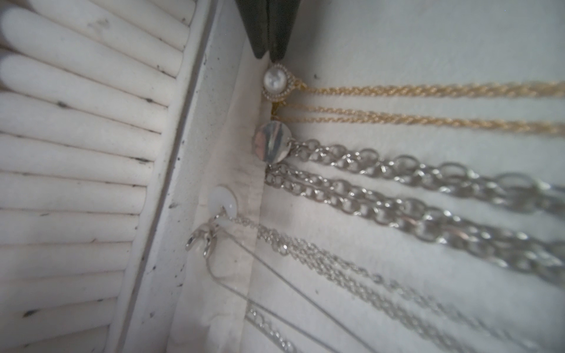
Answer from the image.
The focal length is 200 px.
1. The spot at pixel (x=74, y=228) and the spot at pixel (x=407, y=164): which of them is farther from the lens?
the spot at pixel (x=74, y=228)
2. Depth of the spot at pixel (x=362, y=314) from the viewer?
6.2 centimeters
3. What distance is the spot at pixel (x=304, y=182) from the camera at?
8.7 centimeters
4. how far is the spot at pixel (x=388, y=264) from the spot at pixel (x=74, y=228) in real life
18.1 centimeters
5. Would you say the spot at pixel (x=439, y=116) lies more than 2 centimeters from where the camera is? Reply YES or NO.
YES
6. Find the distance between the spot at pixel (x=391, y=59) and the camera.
7.0 centimeters
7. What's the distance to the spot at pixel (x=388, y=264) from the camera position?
6.0 centimeters
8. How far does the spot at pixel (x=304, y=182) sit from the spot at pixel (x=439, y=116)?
5.1 centimeters
